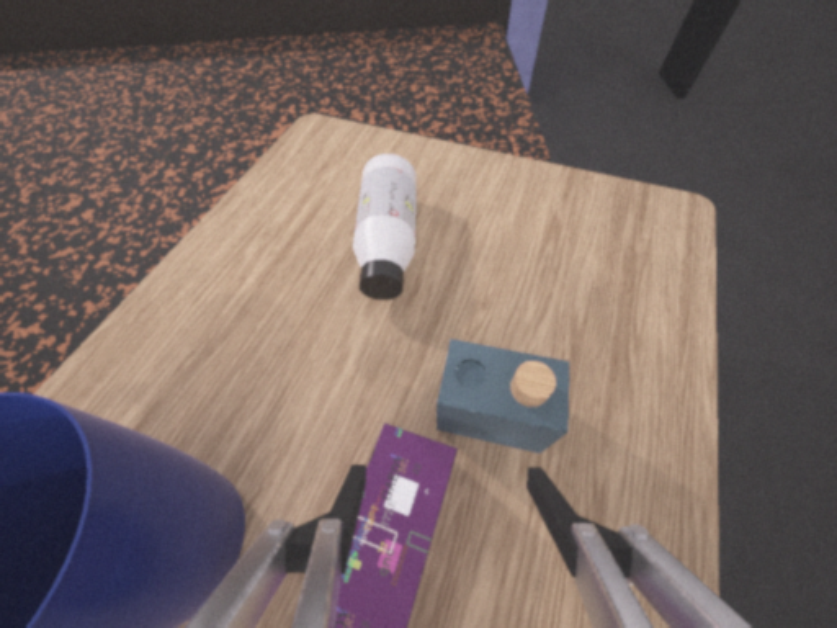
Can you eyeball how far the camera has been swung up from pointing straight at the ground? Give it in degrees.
roughly 31°
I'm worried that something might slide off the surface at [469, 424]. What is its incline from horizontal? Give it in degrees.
roughly 90°
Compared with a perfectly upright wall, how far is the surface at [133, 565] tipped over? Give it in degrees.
roughly 1°
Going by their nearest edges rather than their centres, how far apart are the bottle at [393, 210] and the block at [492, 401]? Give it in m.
roughly 0.061 meters
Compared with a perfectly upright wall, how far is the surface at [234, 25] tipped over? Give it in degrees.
roughly 0°
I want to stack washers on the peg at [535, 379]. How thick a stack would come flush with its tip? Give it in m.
roughly 0.012 meters
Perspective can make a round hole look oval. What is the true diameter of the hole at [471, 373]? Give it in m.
roughly 0.016 meters
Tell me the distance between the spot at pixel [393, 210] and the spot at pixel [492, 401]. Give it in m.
roughly 0.150 meters
